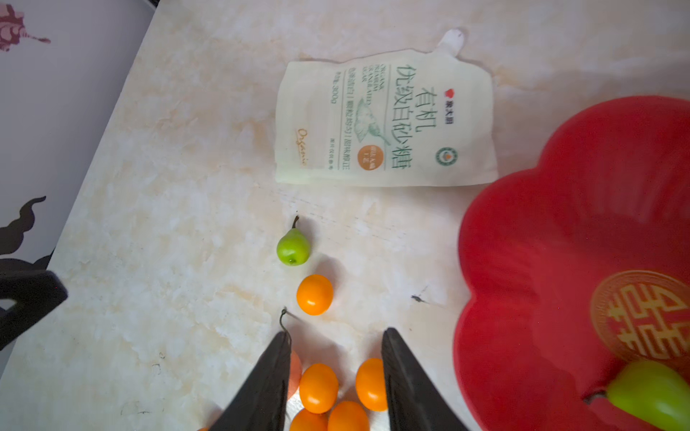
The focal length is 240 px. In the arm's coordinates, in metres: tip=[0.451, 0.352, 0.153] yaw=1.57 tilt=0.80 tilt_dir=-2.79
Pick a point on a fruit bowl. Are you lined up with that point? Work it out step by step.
Fruit bowl: pixel (573, 246)
Going straight down, the gripper lands at: (383, 306)
Gap right in the image ≈ 0.143 m
Gap up in the image ≈ 0.044 m
Image right, in the arm's axes = (cos(yaw), sin(yaw)) = (cos(1.57), sin(1.57)) = (0.001, 1.000)
Image up, in the arm's axes = (-sin(yaw), cos(yaw)) = (-1.000, 0.001)
Move = gap right × image right + gap up × image up = 0.143 × (0.001, 1.000) + 0.044 × (-1.000, 0.001) = (-0.044, 0.143) m
Goal = tip + move = (0.451, 0.352) + (-0.044, 0.143) = (0.407, 0.495) m
Distance to move = √((-0.044)² + 0.143²) = 0.150 m
Lined up (within 0.02 m)? 0.150 ≥ 0.02, so no
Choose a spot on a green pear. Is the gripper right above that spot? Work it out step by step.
Green pear: pixel (293, 249)
Going straight down, the gripper lands at: (383, 306)
Gap right in the image ≈ -0.077 m
Gap up in the image ≈ 0.048 m
Image right, in the arm's axes = (cos(yaw), sin(yaw)) = (cos(1.57), sin(1.57)) = (0.001, 1.000)
Image up, in the arm's axes = (-sin(yaw), cos(yaw)) = (-1.000, 0.001)
Move = gap right × image right + gap up × image up = -0.077 × (0.001, 1.000) + 0.048 × (-1.000, 0.001) = (-0.048, -0.077) m
Goal = tip + move = (0.451, 0.352) + (-0.048, -0.077) = (0.403, 0.275) m
Distance to move = √((-0.048)² + (-0.077)²) = 0.091 m
Lined up (within 0.02 m)? 0.091 ≥ 0.02, so no
